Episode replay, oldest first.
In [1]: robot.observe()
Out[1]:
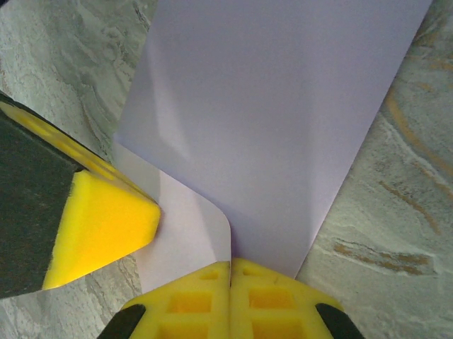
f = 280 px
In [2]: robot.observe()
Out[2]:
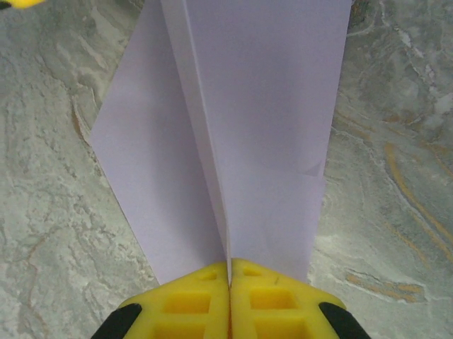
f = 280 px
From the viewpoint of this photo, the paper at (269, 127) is 0.11 metres away.
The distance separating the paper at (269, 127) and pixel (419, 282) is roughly 0.07 metres.
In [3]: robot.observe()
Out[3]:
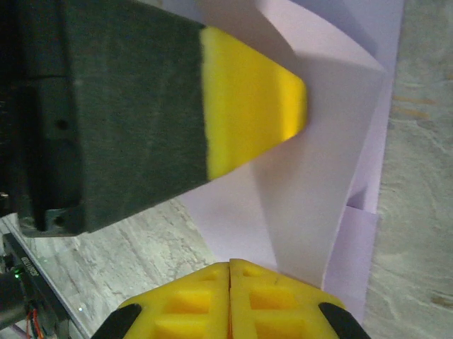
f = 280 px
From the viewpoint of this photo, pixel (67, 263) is 0.27 metres away.
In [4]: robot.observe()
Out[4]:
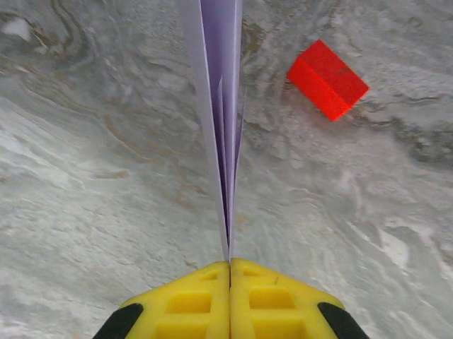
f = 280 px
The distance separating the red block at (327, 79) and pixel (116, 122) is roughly 0.17 metres.
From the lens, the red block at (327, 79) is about 0.22 metres away.
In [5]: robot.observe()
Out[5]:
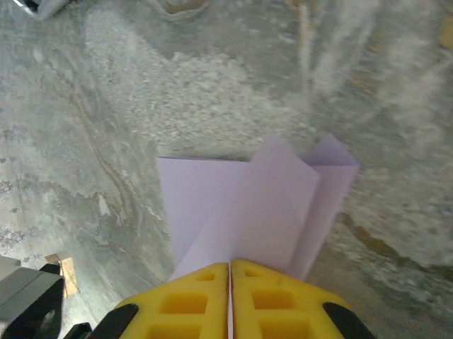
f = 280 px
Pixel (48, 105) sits 0.28 metres from the camera.
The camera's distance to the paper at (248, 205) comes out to 0.09 metres.
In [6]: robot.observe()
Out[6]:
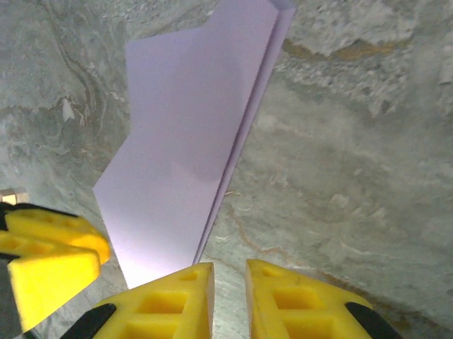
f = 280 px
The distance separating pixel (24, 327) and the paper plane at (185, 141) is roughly 0.11 metres.
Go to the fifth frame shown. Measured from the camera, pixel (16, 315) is 0.11 metres away.
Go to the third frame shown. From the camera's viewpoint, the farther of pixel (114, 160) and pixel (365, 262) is pixel (365, 262).
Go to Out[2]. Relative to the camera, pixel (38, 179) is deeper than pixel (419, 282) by 0.03 metres.
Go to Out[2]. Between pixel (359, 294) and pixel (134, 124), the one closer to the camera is pixel (359, 294).
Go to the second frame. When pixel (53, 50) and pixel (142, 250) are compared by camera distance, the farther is pixel (53, 50).
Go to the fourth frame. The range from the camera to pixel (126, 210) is 0.21 metres.
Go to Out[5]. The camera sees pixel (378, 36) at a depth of 0.06 metres.
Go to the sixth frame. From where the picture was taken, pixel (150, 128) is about 0.15 metres away.
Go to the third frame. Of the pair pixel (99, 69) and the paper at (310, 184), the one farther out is the paper at (310, 184).
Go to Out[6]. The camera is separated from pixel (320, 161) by 0.09 metres.
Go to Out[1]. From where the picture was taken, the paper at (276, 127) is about 0.09 metres away.
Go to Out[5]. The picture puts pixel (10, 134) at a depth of 0.52 metres.
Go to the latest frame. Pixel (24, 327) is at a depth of 0.13 metres.
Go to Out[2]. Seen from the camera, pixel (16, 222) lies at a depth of 0.11 metres.
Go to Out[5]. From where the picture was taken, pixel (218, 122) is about 0.10 metres away.
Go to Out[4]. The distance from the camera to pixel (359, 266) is 0.22 metres.
